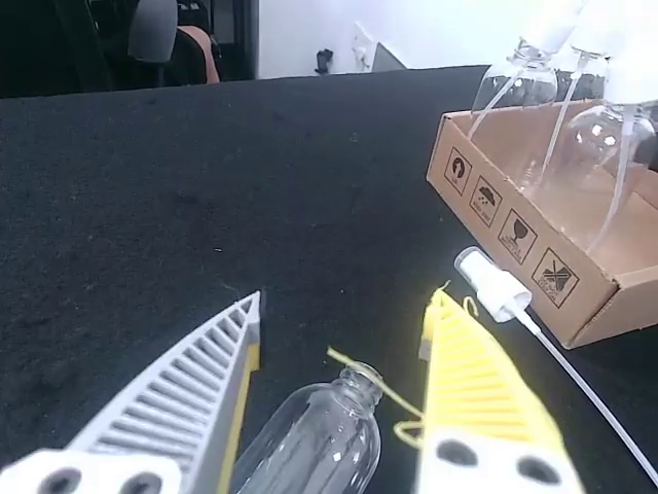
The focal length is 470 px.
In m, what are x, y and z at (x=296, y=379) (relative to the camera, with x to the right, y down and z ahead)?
(-0.009, 0.071, 0.239)

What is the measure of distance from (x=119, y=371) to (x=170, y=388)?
0.547ft

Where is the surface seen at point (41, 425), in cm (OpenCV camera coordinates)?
(-12.5, 8.5, 21.5)

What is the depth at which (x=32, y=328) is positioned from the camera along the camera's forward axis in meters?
0.256

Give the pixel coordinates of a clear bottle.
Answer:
(314, 448)

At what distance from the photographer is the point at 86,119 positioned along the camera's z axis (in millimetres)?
435

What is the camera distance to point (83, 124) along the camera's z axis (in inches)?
16.87

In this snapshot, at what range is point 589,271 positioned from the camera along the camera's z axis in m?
0.231

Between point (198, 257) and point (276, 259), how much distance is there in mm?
50

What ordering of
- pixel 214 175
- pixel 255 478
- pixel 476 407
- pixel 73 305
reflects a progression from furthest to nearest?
pixel 214 175 → pixel 73 305 → pixel 255 478 → pixel 476 407

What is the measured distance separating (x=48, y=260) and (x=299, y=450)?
20.1 cm

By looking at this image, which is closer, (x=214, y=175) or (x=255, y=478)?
(x=255, y=478)

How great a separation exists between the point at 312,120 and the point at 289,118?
2.2 centimetres

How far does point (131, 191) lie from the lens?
1.169ft

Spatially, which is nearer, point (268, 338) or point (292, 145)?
point (268, 338)

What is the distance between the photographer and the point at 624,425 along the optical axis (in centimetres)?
22.8

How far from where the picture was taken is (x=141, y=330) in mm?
258

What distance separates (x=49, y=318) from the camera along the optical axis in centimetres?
26.2
